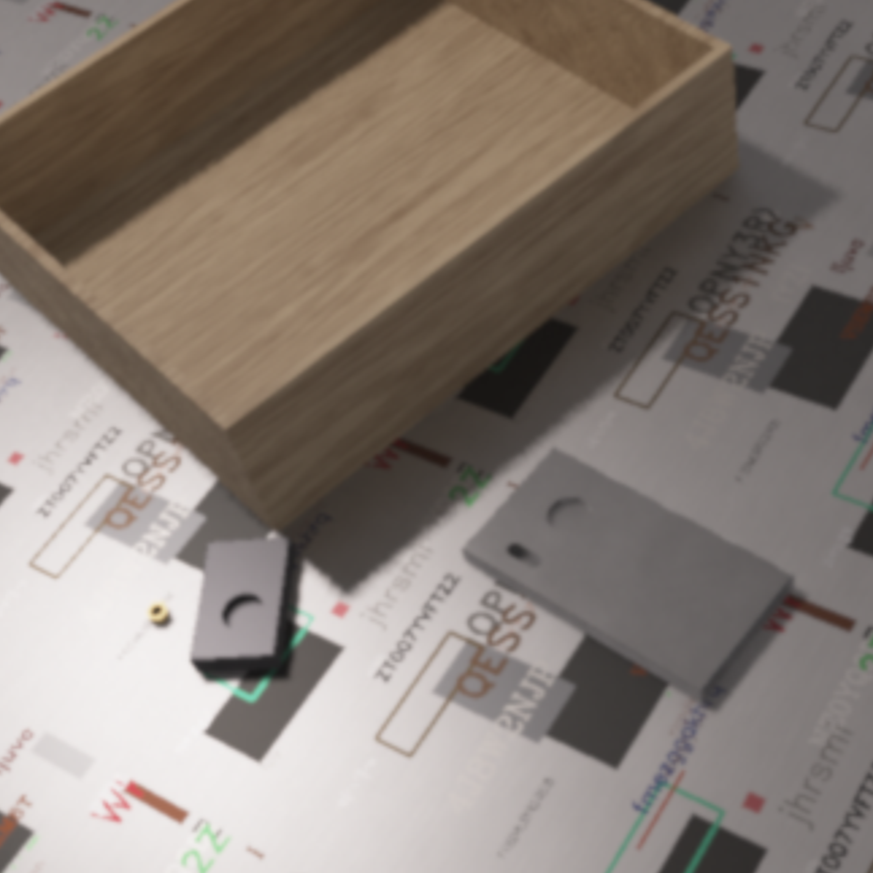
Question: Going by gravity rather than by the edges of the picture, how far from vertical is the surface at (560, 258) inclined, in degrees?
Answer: 0

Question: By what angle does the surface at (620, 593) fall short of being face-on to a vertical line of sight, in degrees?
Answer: 0

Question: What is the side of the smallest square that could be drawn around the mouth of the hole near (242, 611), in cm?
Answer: 2.0

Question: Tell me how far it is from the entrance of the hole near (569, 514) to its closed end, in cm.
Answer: 0.4

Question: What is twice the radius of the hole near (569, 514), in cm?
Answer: 2.0

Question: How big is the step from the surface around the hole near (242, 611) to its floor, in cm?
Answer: 0.5

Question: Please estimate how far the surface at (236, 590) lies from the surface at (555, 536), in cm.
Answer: 14.8

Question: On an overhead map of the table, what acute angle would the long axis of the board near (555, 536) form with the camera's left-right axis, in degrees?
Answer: 41

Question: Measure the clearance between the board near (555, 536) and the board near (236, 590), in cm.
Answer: 8.1

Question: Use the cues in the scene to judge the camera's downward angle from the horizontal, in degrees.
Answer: 49

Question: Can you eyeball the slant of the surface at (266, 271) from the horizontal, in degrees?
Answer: 0

